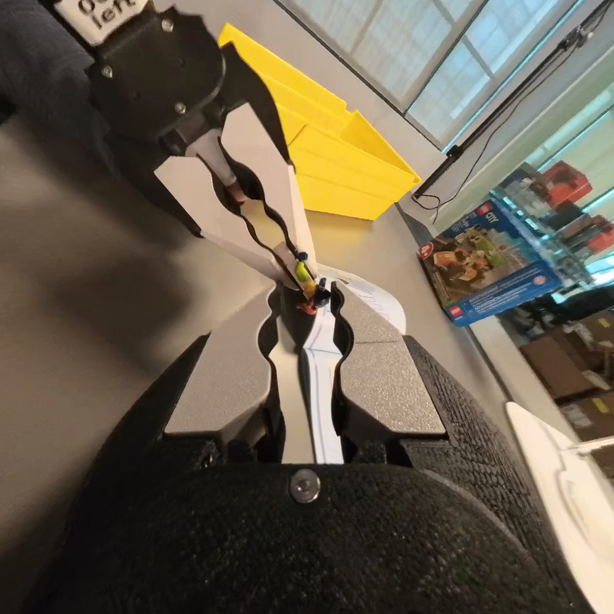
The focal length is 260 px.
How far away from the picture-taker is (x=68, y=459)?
11.3 centimetres

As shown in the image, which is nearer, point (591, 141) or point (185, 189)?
point (185, 189)

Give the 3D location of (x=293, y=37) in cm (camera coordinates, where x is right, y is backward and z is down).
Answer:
(-11.2, -212.2, -221.7)

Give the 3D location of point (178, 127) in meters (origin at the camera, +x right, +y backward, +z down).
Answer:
(-0.071, -0.142, -0.099)

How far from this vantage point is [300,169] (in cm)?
29.8

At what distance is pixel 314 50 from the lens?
220.3 cm

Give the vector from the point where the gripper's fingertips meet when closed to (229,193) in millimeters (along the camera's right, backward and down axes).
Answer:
(-58, -42, -72)

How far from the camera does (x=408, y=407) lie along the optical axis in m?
0.069

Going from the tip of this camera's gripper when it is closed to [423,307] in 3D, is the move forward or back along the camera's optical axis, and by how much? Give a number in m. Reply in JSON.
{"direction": "forward", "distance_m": 0.244}

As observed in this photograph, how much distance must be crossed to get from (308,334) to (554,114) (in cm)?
391.9

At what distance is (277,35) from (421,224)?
2498 mm

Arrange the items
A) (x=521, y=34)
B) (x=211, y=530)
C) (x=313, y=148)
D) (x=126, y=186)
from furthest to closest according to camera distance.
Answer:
(x=521, y=34), (x=313, y=148), (x=126, y=186), (x=211, y=530)

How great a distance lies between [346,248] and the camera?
0.372 meters

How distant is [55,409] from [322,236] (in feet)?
1.017

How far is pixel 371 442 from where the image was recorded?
0.199 feet

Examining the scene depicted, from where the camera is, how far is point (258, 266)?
0.495ft

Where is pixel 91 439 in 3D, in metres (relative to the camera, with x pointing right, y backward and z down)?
(-0.101, -0.120, 0.062)

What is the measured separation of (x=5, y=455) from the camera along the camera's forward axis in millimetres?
104

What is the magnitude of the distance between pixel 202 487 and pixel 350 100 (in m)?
3.242

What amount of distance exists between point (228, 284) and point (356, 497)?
193 millimetres

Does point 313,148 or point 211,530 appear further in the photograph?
point 313,148

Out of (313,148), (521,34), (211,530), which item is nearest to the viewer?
(211,530)

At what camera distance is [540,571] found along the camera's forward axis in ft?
0.139

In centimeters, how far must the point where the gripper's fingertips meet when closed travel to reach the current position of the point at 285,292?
9.7

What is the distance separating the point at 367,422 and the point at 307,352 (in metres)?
0.144

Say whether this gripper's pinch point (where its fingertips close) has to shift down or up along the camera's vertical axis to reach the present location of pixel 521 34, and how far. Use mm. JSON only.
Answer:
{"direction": "up", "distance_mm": 2495}

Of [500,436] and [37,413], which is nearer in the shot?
[500,436]
